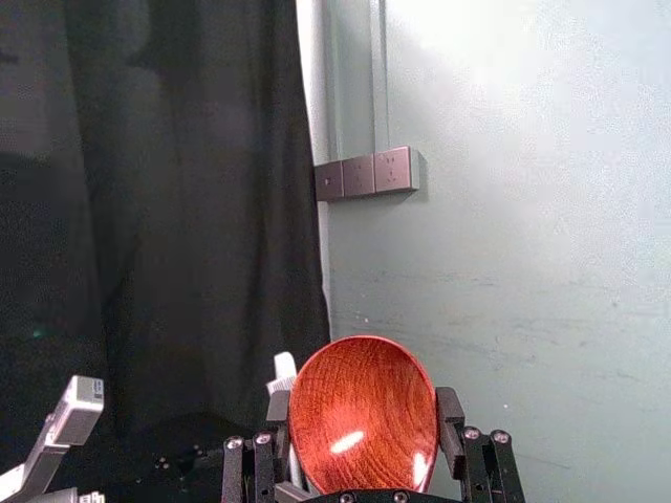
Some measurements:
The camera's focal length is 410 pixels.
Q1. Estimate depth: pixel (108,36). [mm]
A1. 764 mm

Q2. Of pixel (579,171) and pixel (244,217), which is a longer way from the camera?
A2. Pixel (244,217)

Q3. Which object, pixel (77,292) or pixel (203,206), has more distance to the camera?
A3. Pixel (203,206)

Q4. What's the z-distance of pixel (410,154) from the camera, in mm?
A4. 833 mm

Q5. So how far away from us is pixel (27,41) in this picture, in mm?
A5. 685 mm

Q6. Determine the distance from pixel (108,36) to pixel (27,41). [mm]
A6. 131 mm

